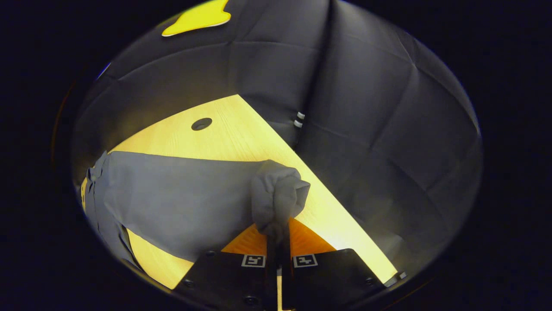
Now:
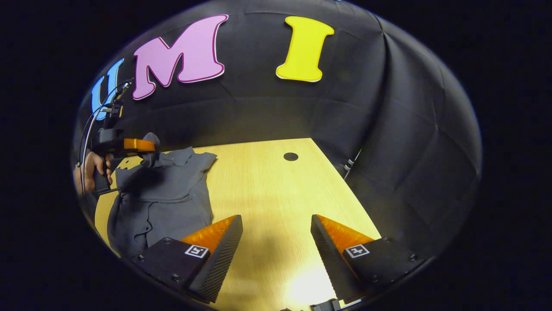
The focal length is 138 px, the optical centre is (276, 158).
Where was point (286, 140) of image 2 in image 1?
[202, 104]
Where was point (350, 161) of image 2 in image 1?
[300, 115]
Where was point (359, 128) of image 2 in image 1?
[303, 71]
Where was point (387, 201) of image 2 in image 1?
[365, 163]
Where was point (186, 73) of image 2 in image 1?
out of view
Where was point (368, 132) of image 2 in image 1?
[317, 76]
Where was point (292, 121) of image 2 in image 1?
[200, 78]
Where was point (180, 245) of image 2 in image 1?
on the gripper
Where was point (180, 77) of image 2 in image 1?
out of view
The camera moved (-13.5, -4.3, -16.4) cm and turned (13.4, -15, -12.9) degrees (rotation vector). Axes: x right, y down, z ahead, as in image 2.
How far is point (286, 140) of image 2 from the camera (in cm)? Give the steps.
Same point in image 1: (202, 104)
Lens distortion: too large to triangulate
Depth by eye ≈ 61.4 cm
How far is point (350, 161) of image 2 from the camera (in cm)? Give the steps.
Same point in image 1: (300, 115)
Lens distortion: too large to triangulate
Depth by eye ≈ 68.3 cm
